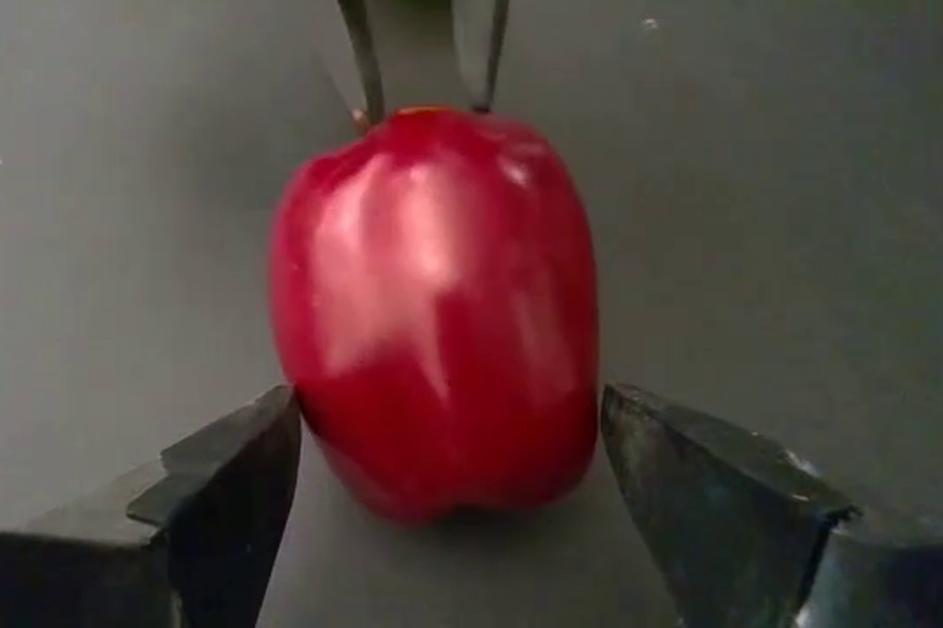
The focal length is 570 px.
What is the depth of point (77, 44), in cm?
22.2
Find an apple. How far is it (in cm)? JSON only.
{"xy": [435, 306], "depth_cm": 9.6}
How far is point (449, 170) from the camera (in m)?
0.10
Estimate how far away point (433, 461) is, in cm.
9.9
